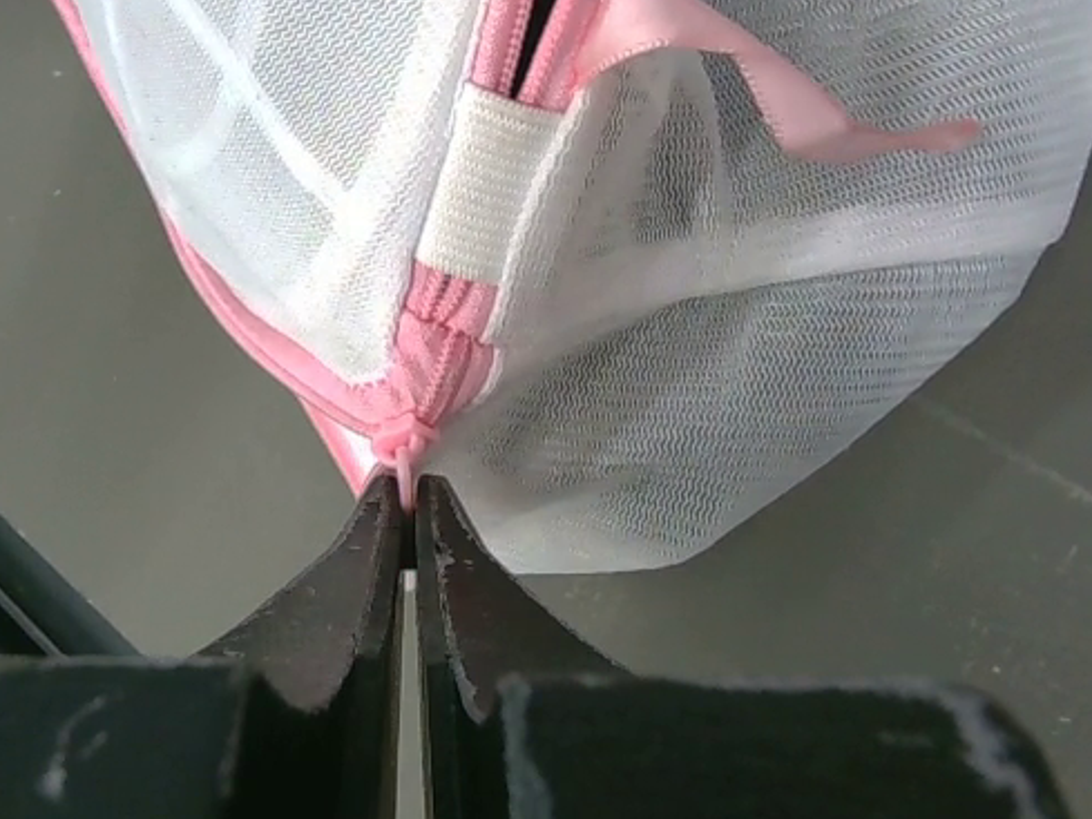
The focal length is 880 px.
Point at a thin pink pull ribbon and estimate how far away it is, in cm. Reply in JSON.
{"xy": [646, 12], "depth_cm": 11.3}
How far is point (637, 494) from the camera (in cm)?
18.1
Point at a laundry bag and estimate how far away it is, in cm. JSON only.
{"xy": [496, 150], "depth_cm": 11.7}
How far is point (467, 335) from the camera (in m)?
0.128
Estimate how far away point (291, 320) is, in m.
0.139
